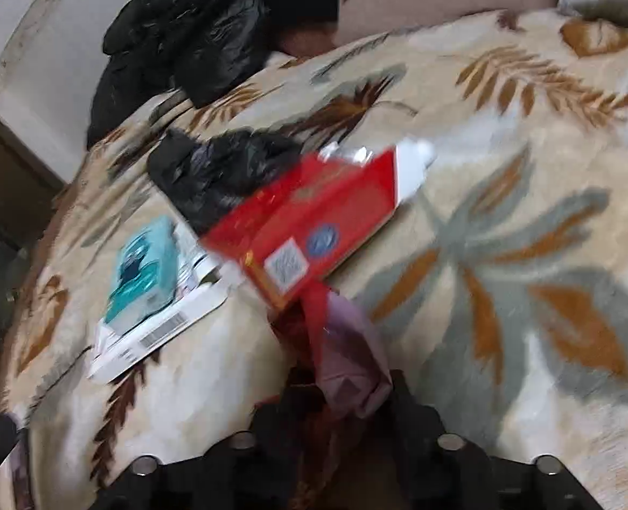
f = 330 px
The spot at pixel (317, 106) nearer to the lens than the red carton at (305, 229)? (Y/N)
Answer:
N.
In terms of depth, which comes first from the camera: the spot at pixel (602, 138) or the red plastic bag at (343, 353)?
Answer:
The red plastic bag at (343, 353).
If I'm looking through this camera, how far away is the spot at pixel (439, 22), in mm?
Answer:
Around 363 millimetres.
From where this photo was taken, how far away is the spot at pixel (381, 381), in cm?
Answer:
Around 9.8 centimetres.
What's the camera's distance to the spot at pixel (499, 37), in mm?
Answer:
Around 247 millimetres.
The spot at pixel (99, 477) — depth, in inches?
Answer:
Around 5.7 inches.
